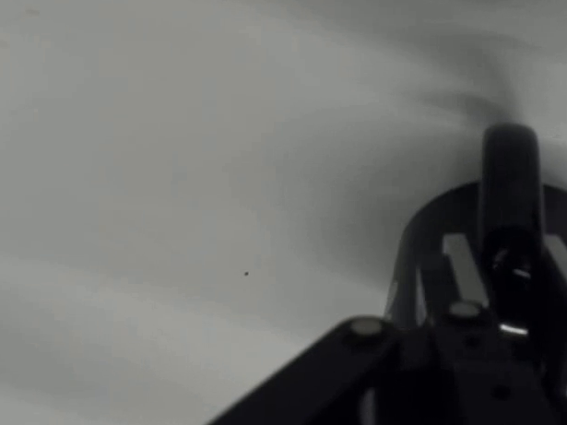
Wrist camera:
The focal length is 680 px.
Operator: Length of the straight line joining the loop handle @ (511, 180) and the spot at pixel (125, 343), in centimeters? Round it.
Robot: approx. 23 cm
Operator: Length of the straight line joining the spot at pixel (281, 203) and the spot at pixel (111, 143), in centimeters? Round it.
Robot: approx. 7 cm
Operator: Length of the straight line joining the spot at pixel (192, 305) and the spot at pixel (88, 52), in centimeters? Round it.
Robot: approx. 13 cm
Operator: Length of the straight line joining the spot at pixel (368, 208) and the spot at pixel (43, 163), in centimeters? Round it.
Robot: approx. 13 cm
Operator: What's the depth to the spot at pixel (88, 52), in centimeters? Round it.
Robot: approx. 23 cm
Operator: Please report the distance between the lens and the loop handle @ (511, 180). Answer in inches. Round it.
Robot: approx. 7 in
